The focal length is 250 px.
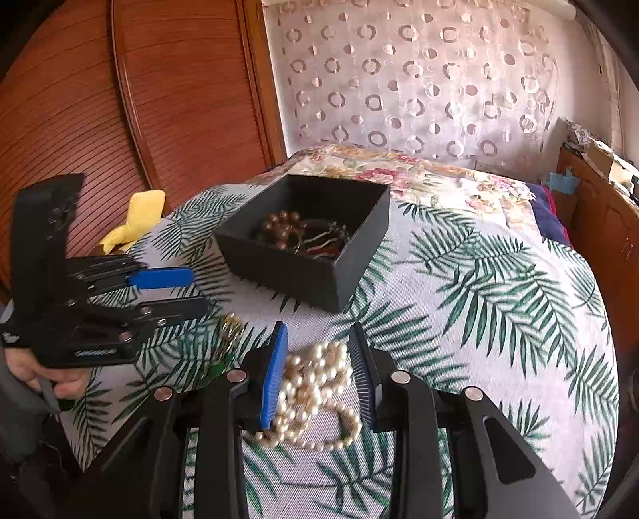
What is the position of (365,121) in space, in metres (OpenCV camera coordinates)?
(0.390, -1.220, 1.748)

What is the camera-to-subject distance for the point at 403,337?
0.17 m

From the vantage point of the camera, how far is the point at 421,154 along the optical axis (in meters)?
1.73

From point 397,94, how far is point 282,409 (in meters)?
2.06

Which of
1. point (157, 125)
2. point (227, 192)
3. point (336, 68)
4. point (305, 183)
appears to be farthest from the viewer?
point (336, 68)

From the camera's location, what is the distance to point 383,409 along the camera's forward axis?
0.07 metres

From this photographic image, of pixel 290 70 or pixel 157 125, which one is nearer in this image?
pixel 157 125

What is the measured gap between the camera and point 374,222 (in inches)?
8.04

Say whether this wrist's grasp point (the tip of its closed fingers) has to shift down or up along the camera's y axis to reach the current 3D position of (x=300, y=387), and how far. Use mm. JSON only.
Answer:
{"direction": "down", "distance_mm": 33}

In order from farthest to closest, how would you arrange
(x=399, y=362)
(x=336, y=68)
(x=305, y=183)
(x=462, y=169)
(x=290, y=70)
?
(x=290, y=70), (x=336, y=68), (x=462, y=169), (x=305, y=183), (x=399, y=362)

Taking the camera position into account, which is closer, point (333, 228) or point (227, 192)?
point (333, 228)

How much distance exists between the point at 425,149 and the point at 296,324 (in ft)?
6.58

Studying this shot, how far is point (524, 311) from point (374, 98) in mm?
1997

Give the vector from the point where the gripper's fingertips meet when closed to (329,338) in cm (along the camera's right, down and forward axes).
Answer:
(0.7, 1.5, 4.9)

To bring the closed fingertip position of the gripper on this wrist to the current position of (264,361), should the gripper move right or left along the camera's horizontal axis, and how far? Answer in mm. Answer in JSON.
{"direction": "left", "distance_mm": 22}

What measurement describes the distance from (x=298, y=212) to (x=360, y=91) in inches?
74.73

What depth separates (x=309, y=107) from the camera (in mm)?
1841

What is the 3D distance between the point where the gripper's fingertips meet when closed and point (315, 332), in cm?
5.6

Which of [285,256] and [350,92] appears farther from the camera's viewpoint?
[350,92]

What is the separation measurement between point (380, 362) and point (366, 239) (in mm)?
126

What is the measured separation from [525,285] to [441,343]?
0.12 m

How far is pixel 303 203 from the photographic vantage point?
0.936 ft

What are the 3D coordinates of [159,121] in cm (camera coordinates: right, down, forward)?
(-59.8, -55.8, 65.4)

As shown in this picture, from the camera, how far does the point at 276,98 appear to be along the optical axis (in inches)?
73.07

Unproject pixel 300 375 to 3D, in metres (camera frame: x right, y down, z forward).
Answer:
(-0.011, 0.064, 0.138)

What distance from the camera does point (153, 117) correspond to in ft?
2.04

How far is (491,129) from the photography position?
1280 millimetres
